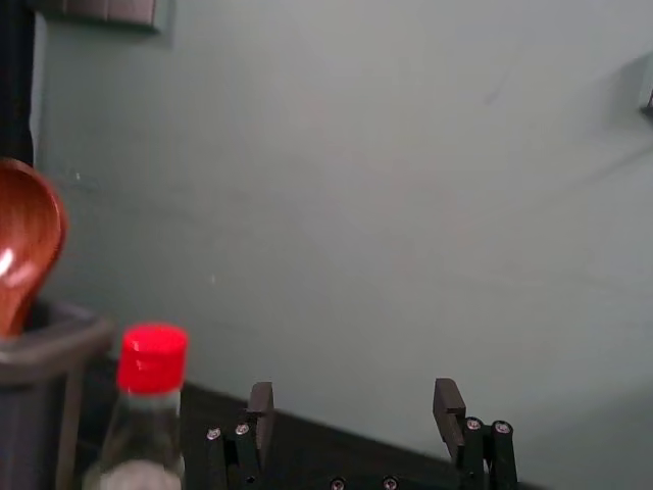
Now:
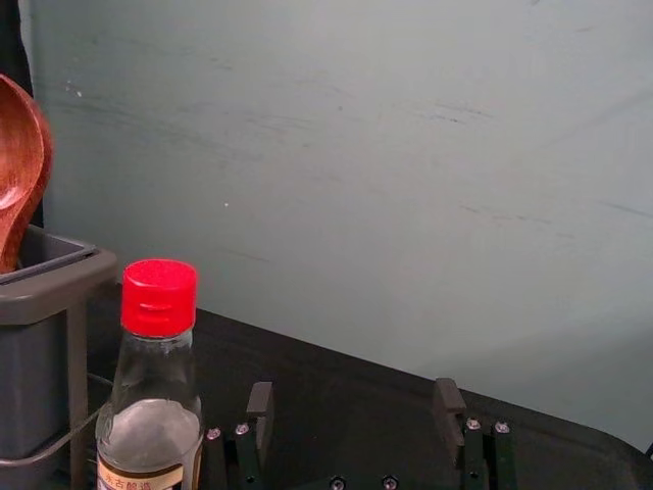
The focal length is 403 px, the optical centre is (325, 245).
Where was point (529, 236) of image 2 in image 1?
[502, 304]
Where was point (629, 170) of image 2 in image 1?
[586, 242]
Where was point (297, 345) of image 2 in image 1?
[279, 416]
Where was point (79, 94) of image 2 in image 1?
[77, 176]
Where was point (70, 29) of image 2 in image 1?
[76, 119]
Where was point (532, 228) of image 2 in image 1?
[504, 297]
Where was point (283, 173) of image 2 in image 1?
[268, 247]
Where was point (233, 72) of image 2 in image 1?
[223, 157]
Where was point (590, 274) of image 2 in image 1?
[563, 340]
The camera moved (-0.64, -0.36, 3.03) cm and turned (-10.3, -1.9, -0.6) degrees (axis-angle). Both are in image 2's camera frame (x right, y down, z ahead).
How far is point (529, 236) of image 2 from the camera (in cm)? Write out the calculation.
Match in image 1: (502, 304)
Lens distortion: small
With the camera's turn undone = (502, 304) rotated by (10.3, 1.9, 0.6) degrees = (516, 233)
Shift in x = 516 - 529 = -13 px
Pixels from centre = 516 - 325 = 191 px
Depth = (focal length * move right - pixels from centre * move ahead) / shift = (403 * (-0.64) - 191 * 3.03) / (-13) = (-257.92 - 578.73) / (-13) = -836.65 / (-13) = 64.4 cm
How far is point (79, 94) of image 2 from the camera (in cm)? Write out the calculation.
Match in image 1: (77, 176)
Lens distortion: small
With the camera's turn undone = (77, 176) rotated by (10.3, 1.9, 0.6) degrees = (85, 98)
Shift in x = 85 - 79 = 6 px, too small to triangulate
Depth by eye ≈ 75.6 cm
